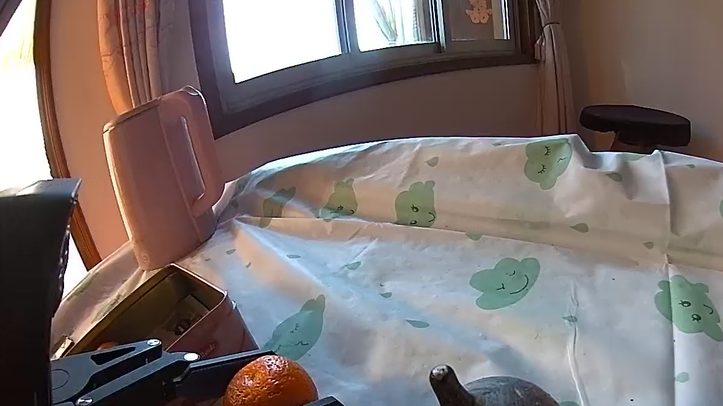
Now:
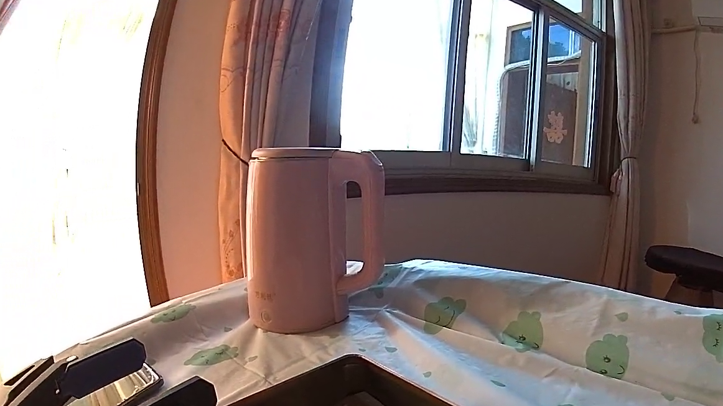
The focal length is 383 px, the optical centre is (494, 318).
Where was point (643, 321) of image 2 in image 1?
[455, 161]
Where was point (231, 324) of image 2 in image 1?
[126, 275]
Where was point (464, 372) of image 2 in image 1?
[272, 254]
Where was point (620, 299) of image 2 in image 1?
[433, 144]
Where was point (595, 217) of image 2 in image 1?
[522, 86]
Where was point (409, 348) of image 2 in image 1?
[241, 246]
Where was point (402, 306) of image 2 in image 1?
[248, 209]
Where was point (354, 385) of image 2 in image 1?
[181, 293]
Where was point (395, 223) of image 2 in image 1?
[303, 134]
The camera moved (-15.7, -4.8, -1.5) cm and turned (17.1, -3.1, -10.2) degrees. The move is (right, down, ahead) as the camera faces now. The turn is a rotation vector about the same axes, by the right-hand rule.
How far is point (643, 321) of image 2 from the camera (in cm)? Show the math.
Match in image 1: (455, 161)
Lens distortion: too large to triangulate
Estimated depth: about 37.9 cm
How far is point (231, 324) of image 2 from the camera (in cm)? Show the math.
Match in image 1: (126, 275)
Lens distortion: too large to triangulate
Estimated depth: about 41.0 cm
